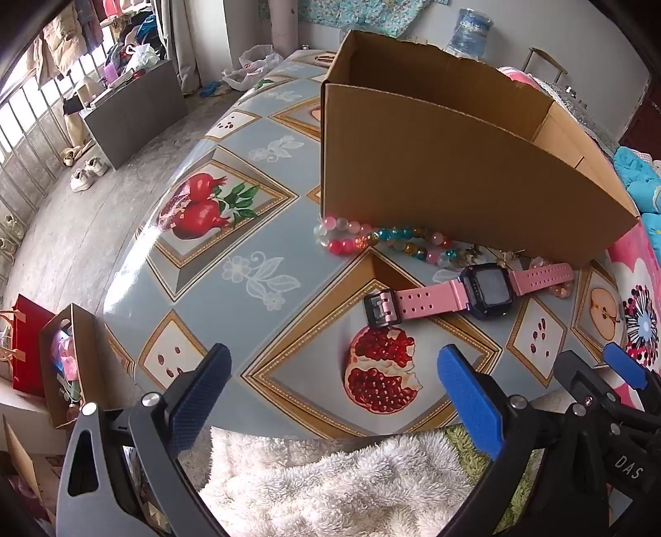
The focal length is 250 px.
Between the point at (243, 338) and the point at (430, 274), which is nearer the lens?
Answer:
The point at (243, 338)
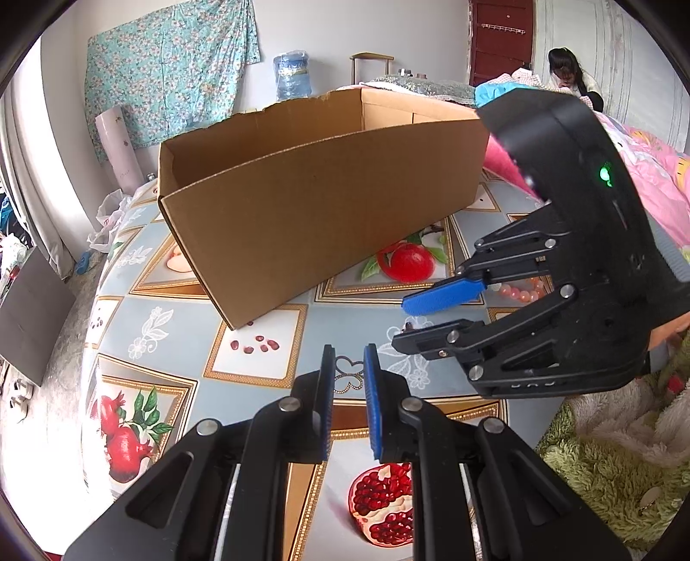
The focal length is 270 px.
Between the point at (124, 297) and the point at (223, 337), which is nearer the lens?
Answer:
The point at (223, 337)
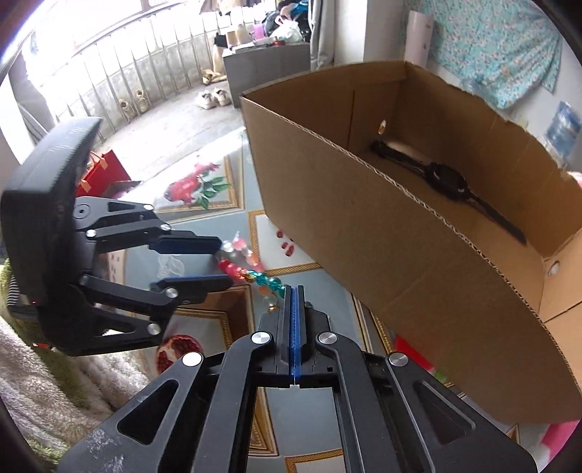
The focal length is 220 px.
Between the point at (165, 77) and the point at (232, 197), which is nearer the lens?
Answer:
The point at (232, 197)
